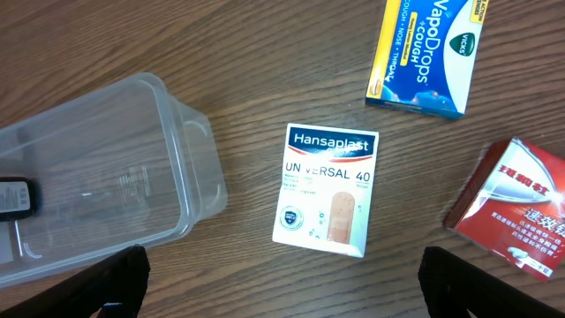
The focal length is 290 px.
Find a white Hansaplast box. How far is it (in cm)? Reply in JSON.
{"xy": [327, 189], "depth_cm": 24.7}
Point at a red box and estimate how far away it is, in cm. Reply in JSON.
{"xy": [516, 208], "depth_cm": 21.6}
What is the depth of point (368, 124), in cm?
27.7
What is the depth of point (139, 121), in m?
0.337
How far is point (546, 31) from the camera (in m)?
0.247
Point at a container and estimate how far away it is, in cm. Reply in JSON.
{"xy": [190, 177], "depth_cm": 21.5}
